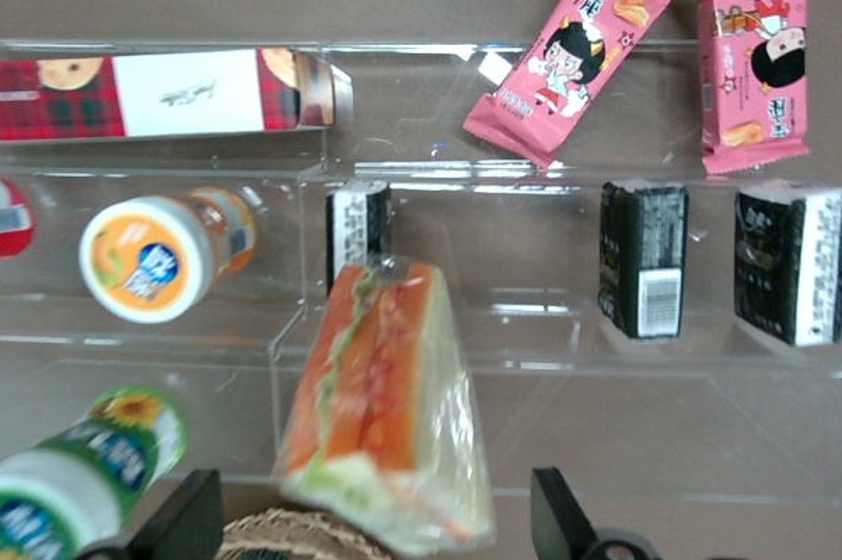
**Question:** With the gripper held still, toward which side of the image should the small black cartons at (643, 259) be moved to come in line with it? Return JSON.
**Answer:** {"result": "left"}

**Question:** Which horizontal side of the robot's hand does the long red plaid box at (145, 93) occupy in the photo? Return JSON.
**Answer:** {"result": "left"}

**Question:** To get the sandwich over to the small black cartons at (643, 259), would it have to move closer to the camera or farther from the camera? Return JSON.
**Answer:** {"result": "farther"}

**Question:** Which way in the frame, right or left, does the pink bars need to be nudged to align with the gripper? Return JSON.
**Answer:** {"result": "left"}

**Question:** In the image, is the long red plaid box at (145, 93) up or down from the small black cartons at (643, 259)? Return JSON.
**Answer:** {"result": "up"}

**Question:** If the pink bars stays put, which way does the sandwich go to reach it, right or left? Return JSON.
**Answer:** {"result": "right"}

